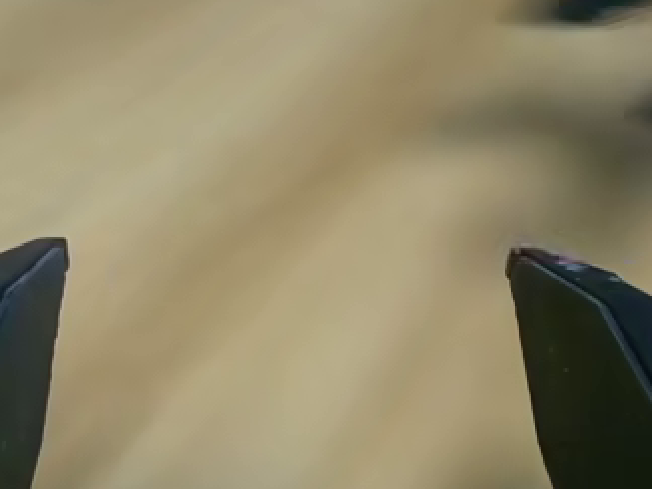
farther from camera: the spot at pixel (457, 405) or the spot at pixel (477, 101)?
Farther: the spot at pixel (477, 101)
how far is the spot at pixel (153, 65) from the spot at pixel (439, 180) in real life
It's about 6.7 inches.
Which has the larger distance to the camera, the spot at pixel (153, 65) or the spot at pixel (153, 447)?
The spot at pixel (153, 65) is deeper.
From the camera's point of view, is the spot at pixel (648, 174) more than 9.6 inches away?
Yep.
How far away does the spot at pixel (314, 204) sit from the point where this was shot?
Around 15.2 inches.
